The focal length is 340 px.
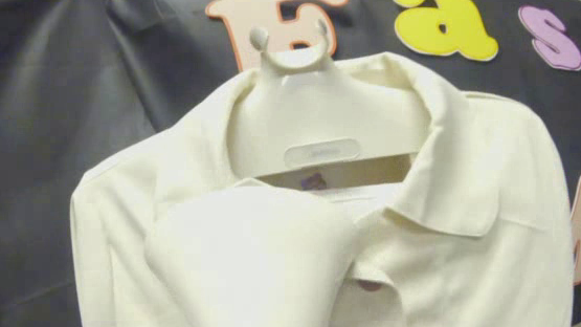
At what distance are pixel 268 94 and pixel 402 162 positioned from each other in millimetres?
107

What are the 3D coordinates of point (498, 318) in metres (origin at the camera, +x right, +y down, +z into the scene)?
(0.150, 0.113, 0.178)

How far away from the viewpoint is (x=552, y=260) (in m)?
0.193

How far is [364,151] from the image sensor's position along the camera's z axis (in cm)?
21.9

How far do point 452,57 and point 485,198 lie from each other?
21.46 inches

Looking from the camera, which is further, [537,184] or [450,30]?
[450,30]

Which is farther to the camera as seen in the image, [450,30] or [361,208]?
[450,30]

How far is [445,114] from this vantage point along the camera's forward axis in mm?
211

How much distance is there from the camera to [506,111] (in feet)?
0.804

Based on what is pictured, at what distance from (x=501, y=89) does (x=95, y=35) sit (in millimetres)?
876

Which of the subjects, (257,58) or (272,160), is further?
(257,58)

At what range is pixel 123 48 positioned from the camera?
2.078ft

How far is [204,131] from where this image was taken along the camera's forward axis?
22.8cm

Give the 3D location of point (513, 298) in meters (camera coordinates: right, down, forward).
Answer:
(0.162, 0.098, 0.183)

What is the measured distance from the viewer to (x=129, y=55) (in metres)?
0.631

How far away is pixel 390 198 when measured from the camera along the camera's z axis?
0.189 m

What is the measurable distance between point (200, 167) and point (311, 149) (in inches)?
2.89

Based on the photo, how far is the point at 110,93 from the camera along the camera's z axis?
0.590 m

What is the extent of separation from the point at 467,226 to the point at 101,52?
73.9cm

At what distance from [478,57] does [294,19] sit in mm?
392

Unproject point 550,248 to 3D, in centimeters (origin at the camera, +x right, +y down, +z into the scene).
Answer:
(20.3, 6.0, 19.6)
